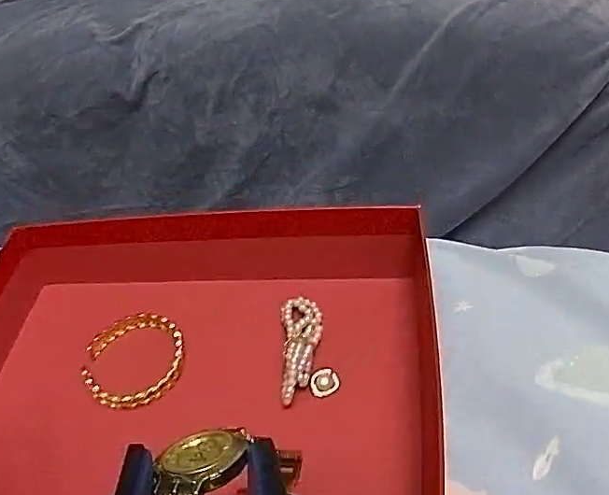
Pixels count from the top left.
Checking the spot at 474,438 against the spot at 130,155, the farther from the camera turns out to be the spot at 130,155.
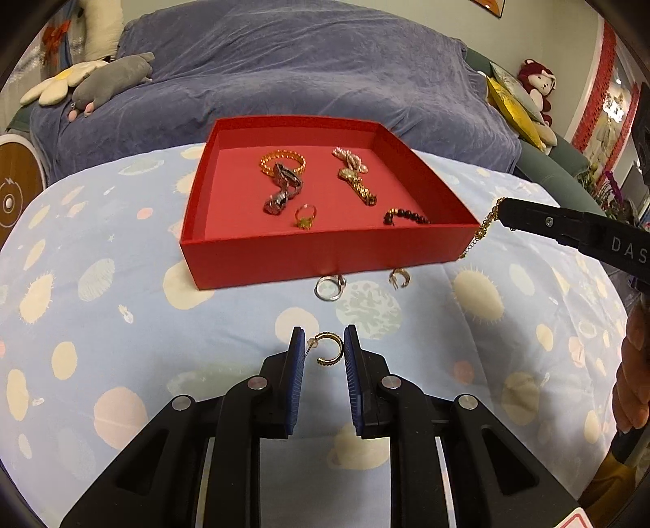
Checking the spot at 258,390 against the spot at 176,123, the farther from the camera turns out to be the spot at 176,123.
